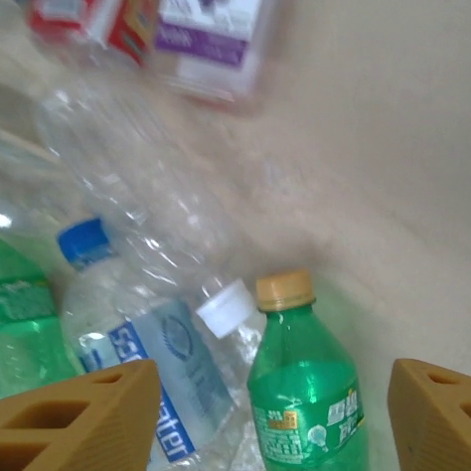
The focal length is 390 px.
To slide the green plastic bottle at column 304, row 388 away from the blue cap at column 80, row 242, which way do I push it, right or left, from the camera's view? Answer: Right
Which of the green plastic bottle at column 304, row 388 or the blue cap at column 80, row 242 could be slid left, as the camera sees it, without getting any closer to the other? Answer: The blue cap
